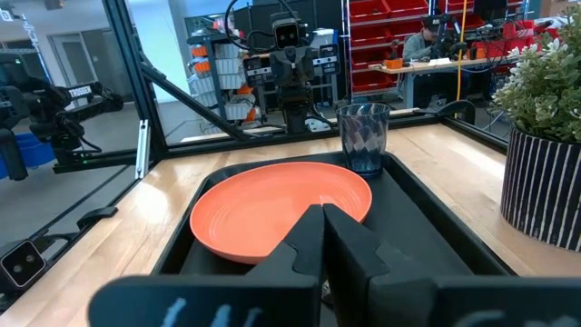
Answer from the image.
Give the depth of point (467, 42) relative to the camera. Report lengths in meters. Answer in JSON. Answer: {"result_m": 2.535}
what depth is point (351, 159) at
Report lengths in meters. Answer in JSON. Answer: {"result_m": 0.508}
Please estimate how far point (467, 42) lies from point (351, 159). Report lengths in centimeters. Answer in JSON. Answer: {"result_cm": 269.8}
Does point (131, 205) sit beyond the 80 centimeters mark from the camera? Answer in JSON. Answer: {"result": false}
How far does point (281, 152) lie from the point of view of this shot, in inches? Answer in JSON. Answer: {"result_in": 27.1}
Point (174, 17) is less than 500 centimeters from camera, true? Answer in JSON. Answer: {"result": true}
